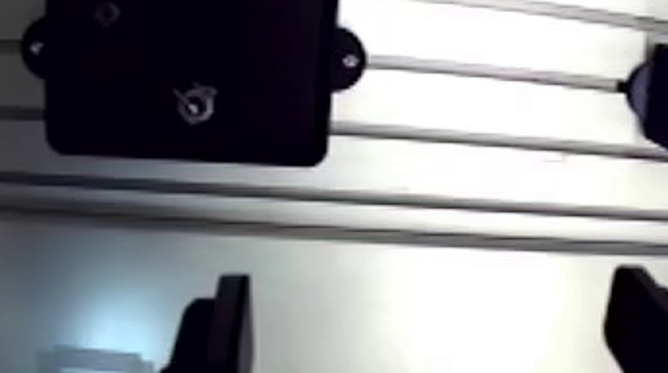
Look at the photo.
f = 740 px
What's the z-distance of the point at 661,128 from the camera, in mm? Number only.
510
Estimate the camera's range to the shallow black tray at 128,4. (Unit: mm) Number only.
486
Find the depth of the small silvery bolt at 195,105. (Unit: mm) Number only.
507
